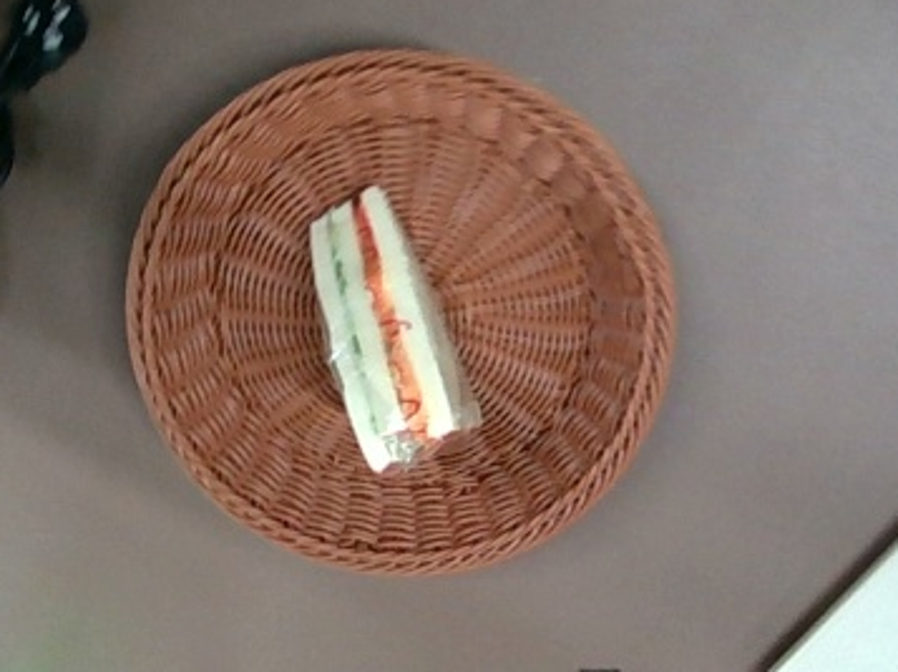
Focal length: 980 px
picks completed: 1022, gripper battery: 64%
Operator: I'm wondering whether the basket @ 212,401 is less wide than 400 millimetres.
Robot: Yes
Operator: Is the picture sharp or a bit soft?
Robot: A bit soft and blurry
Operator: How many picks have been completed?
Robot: 1022 picks
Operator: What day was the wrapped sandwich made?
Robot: I can't tell from the photo when the sandwich was made.
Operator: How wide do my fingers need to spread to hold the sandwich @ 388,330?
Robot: To fit around the sandwich @ 388,330, the fingers should spread 59 millimetres.
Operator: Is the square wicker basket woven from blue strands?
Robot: No, the wicker basket is round and reddish-brown.
